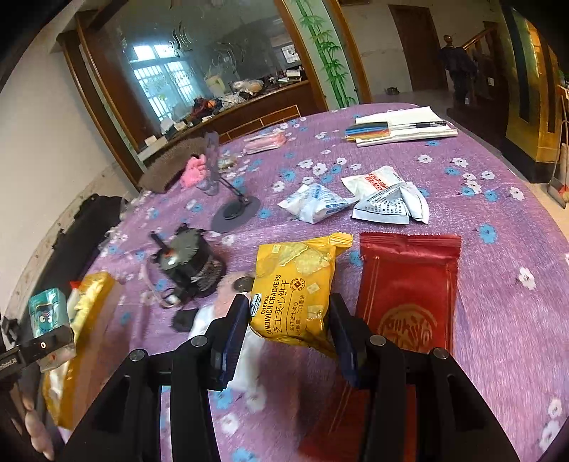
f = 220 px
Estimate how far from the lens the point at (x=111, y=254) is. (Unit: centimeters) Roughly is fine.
41 centimeters

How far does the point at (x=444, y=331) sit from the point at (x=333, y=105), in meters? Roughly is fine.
1.25 meters

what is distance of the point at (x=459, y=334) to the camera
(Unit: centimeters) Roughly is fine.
11 centimeters

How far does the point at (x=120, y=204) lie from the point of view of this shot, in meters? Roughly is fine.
1.12 meters

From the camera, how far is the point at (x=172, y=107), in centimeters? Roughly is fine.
116 centimeters

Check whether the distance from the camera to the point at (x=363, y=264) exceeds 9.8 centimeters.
Yep

